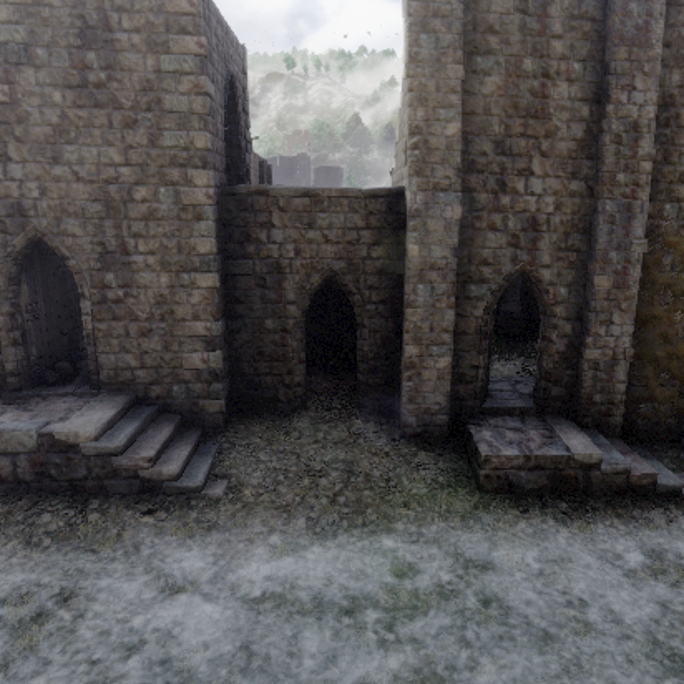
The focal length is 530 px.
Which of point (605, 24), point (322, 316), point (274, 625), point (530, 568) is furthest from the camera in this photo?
point (322, 316)

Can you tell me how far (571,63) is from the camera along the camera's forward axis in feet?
40.7

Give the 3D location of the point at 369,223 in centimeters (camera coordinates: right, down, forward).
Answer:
(80, -328, 1446)

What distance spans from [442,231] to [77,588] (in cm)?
1061

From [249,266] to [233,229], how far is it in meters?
1.05

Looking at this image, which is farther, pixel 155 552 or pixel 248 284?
pixel 248 284

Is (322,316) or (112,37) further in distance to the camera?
(322,316)

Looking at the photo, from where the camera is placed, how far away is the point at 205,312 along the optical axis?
13974 millimetres

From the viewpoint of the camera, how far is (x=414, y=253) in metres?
13.3

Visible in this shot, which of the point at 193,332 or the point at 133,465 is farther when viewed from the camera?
the point at 193,332

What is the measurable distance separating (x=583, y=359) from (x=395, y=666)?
9.01 meters

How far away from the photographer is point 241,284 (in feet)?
49.0

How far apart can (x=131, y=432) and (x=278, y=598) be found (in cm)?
513

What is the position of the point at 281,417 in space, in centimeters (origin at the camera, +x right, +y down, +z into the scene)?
(-163, 210, 1549)

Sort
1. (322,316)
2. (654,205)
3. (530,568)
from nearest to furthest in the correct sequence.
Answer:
(530,568) < (654,205) < (322,316)

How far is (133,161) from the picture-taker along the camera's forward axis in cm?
1307

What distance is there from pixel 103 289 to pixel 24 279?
207cm

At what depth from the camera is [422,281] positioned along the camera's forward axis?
13.6 meters

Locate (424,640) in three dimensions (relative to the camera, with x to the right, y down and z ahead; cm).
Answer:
(149, 523, 950)

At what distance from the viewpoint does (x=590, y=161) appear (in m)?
13.0

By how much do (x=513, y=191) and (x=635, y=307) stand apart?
15.0 ft

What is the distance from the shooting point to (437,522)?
474 inches

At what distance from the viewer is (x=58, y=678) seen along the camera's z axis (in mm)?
8966
